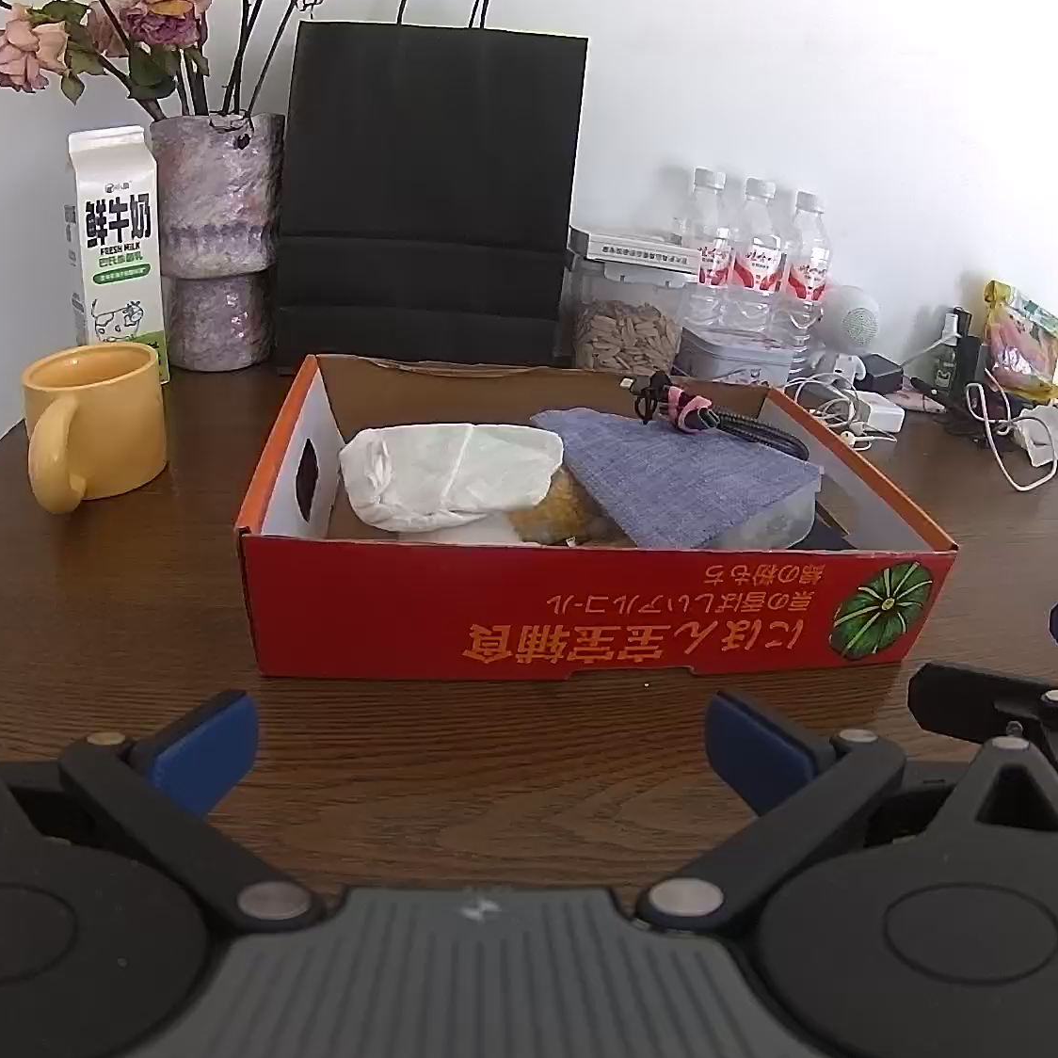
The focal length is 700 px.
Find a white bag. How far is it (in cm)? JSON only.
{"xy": [410, 477], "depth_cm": 32.1}
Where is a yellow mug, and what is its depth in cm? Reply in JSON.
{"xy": [97, 431], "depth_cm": 37.1}
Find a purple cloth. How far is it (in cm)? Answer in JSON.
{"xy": [672, 490], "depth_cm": 32.4}
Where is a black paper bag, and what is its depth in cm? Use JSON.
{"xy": [431, 146], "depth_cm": 53.3}
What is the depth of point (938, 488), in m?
0.537
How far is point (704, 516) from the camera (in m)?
0.308
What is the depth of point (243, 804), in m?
0.224
